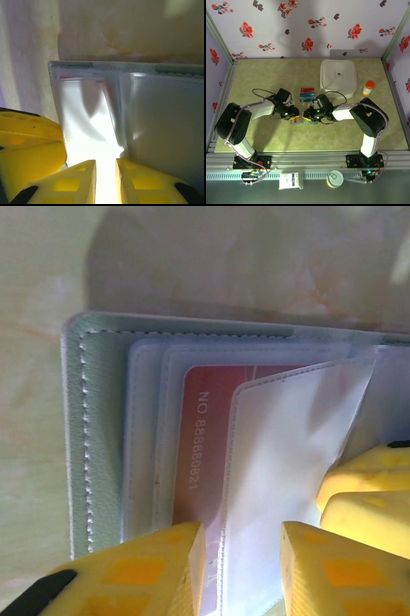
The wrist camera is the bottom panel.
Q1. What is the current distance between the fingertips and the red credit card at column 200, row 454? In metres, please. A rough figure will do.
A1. 0.02 metres in a straight line.

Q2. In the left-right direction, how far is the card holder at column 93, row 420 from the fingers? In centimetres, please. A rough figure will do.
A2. For the card holder at column 93, row 420: 3 centimetres to the left.

